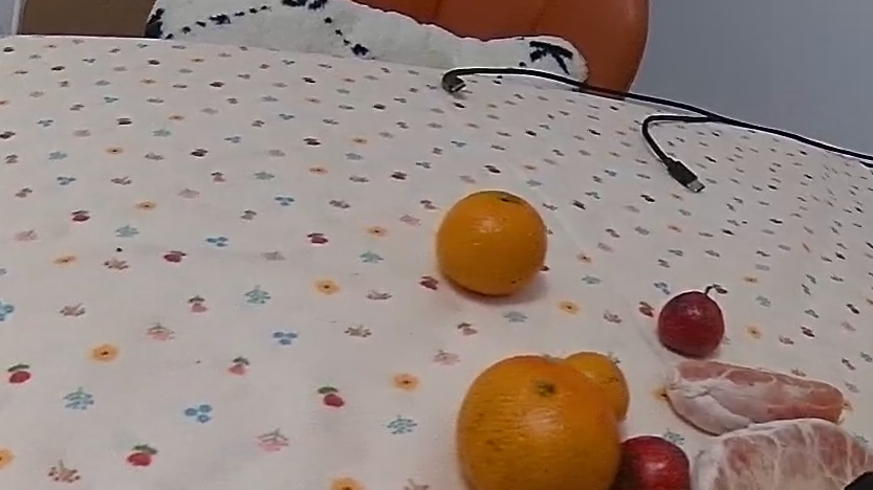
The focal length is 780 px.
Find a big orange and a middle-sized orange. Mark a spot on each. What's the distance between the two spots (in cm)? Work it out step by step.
Big orange: pixel (540, 433), depth: about 18.4 cm
Middle-sized orange: pixel (493, 242), depth: about 26.5 cm
Offset across the image: about 5.9 cm
Depth offset = 26.5 - 18.4 = 8.1 cm
Total distance = sqrt(offset across the image^2 + depth offset^2) = sqrt(5.9^2 + 8.1^2) = 10.0 cm
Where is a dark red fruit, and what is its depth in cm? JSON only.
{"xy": [653, 481], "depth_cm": 19.8}
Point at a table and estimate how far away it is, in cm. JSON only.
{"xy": [24, 329], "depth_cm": 18.8}
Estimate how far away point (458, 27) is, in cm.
87.2
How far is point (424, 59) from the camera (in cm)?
78.1
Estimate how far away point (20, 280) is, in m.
0.203
